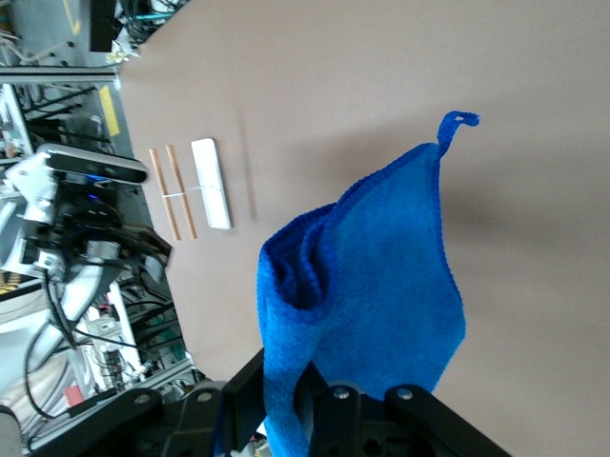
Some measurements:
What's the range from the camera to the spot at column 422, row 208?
Roughly 19.4 cm.
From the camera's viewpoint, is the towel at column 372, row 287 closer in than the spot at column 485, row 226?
yes
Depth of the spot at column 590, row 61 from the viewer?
It's 37.3 cm away.
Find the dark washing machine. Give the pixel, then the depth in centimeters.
I don't see a dark washing machine.
